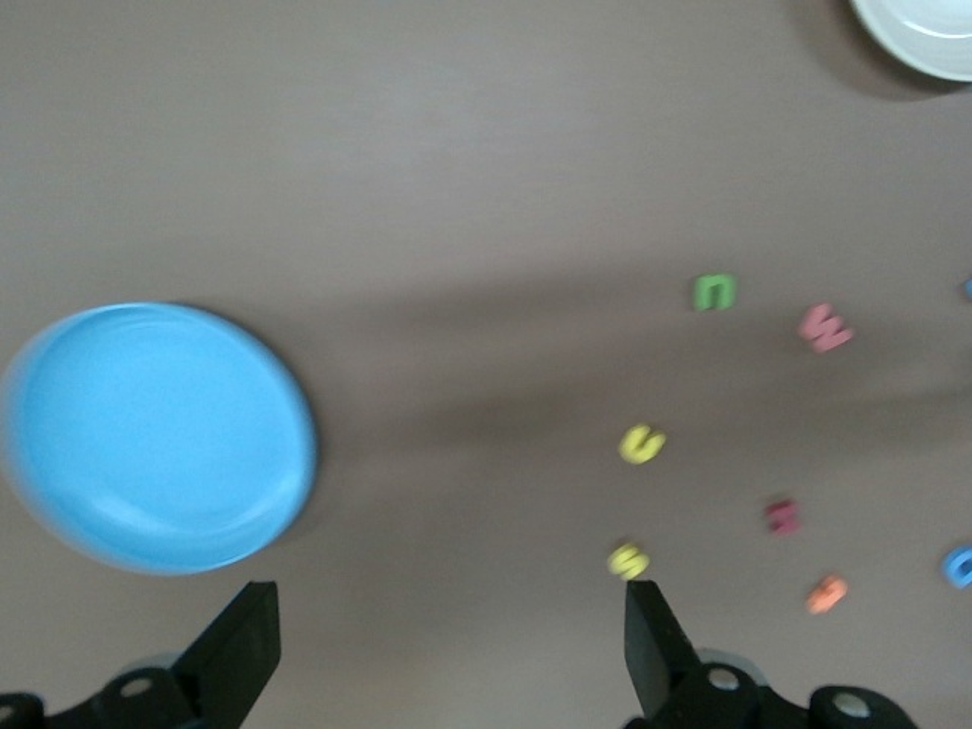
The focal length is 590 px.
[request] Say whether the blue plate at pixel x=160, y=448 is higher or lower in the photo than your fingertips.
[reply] higher
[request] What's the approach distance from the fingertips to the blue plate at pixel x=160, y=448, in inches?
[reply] 10.0 inches
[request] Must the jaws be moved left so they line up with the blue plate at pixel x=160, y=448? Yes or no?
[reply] yes
